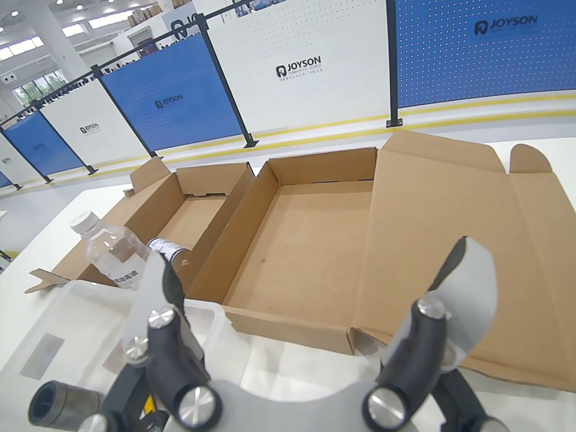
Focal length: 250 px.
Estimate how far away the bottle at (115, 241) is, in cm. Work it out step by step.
Real span ≈ 6.2 cm
Endpoints: (94, 265), (127, 228)
Span in pixels = sqrt((127 - 94)^2 + (265 - 228)^2) = 50 px
Depth = focal length * real span / span in pixels = 250 * 6.2 / 50 = 31.0 cm
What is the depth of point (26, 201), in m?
3.912
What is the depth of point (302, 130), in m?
2.521
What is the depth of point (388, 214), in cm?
31.7
